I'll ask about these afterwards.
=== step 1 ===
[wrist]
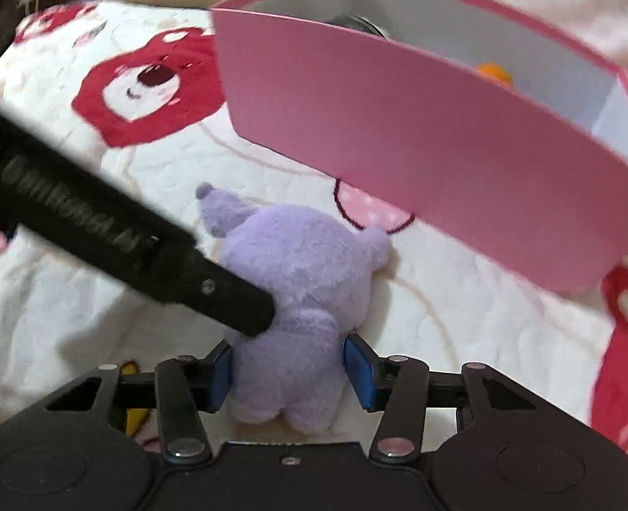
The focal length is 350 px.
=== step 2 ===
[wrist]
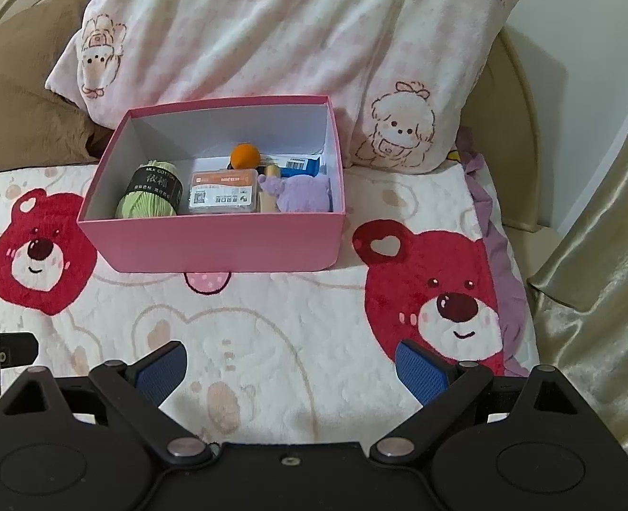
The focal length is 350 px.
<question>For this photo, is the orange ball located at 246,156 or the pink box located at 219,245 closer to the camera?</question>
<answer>the pink box</answer>
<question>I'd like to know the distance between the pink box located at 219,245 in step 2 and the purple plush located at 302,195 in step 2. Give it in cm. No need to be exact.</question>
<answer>around 11 centimetres</answer>
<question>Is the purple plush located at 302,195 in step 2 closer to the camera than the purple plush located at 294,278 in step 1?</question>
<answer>no</answer>
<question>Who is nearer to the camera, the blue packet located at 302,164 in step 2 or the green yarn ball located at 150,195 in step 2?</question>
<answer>the green yarn ball</answer>
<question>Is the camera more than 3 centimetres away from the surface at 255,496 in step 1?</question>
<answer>yes</answer>
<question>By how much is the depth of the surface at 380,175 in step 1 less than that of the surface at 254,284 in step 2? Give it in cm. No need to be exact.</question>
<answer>19 centimetres</answer>
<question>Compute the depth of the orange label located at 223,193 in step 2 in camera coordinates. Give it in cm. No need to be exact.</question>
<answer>around 41 centimetres</answer>
